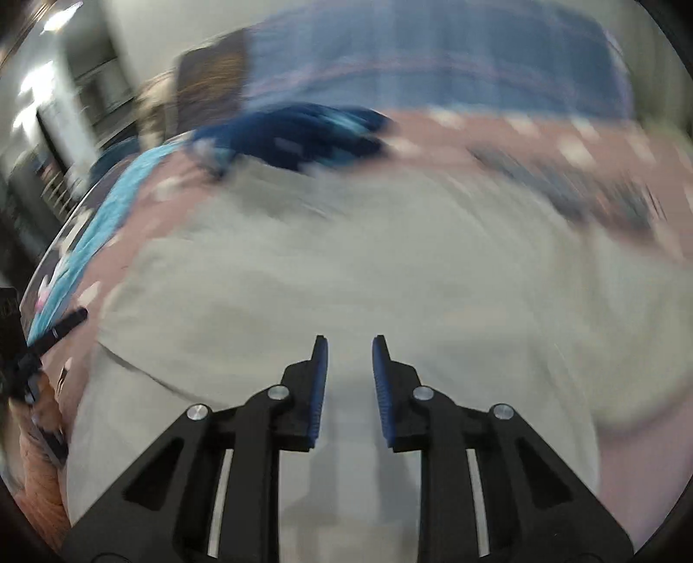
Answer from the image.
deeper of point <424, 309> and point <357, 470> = point <424, 309>
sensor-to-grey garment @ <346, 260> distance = 21.0 cm
